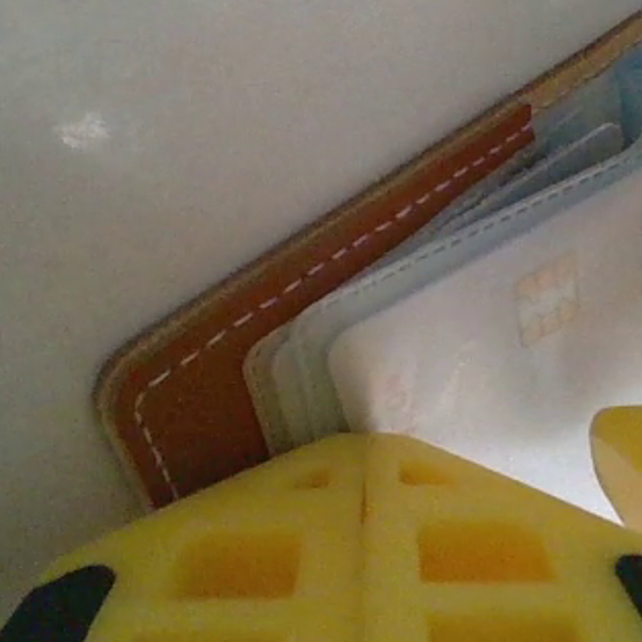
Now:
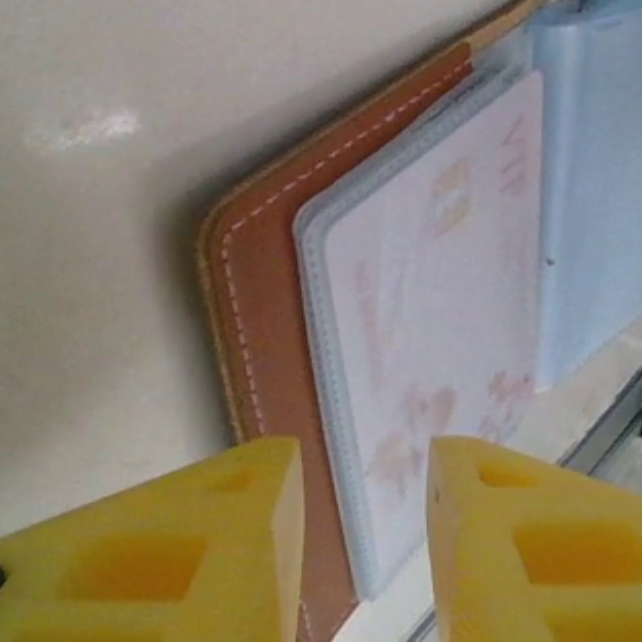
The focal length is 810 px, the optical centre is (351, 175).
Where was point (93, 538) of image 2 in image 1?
on the gripper
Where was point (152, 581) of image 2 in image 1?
on the gripper
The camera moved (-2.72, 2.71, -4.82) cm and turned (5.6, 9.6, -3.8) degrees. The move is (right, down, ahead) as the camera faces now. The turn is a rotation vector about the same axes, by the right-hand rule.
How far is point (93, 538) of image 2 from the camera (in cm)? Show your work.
Match in image 1: it moves with the camera, so can't triangulate
Depth by eye ≈ 6.8 cm
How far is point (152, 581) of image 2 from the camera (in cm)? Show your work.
Match in image 1: it moves with the camera, so can't triangulate
Depth by eye ≈ 7.0 cm
